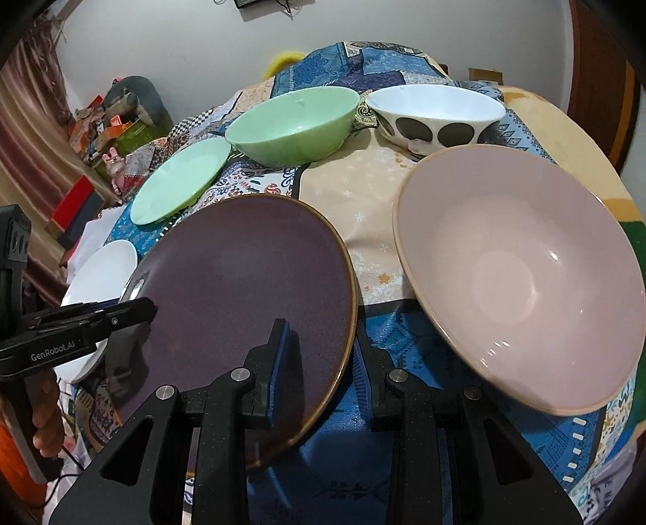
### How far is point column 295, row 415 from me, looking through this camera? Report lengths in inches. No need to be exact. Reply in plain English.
Approximately 4 inches.

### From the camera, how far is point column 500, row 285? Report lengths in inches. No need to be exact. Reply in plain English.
The depth is 5 inches.

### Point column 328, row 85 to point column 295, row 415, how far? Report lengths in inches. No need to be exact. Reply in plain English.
That's roughly 27 inches.

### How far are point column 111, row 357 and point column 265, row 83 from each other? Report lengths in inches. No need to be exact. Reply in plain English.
Looks like 34 inches.

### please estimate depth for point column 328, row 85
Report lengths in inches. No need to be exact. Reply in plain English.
20 inches.

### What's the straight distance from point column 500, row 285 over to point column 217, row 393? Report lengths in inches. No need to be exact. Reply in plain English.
Roughly 6 inches.

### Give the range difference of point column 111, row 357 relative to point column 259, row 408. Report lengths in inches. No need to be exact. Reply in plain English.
3 inches more distance.

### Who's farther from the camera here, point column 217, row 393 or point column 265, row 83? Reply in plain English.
Point column 265, row 83 is deeper.

